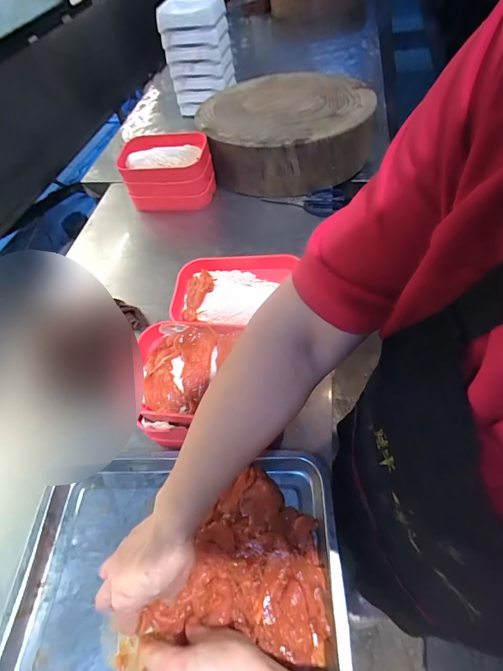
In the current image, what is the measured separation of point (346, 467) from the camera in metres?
0.692

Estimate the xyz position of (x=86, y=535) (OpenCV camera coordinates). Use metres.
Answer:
(-0.197, 0.238, 0.423)

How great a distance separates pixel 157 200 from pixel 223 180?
0.487ft

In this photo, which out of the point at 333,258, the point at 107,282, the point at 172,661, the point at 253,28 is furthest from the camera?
the point at 253,28

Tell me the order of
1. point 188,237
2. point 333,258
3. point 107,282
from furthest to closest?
point 188,237 → point 107,282 → point 333,258

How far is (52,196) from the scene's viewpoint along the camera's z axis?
140.4cm

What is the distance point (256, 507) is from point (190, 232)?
0.535 m

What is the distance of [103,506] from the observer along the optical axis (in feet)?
1.440

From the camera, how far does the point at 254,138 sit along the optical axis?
2.263 feet

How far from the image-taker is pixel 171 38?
2.758 ft

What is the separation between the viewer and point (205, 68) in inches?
34.22

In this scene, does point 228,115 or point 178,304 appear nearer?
point 178,304

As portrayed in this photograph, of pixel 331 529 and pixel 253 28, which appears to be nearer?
pixel 331 529

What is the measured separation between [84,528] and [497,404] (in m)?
0.452

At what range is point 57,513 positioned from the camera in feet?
1.427

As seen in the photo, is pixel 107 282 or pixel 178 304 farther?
pixel 107 282

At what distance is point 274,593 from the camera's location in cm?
36.5

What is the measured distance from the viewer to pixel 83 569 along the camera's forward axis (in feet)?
1.322

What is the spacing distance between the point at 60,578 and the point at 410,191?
1.650ft

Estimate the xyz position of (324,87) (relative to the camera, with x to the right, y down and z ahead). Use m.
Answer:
(0.171, -0.584, 0.840)

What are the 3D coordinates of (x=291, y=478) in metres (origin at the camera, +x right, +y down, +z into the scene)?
(0.049, 0.177, 0.439)

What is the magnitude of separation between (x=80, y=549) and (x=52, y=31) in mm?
1380

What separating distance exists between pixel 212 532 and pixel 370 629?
0.827m
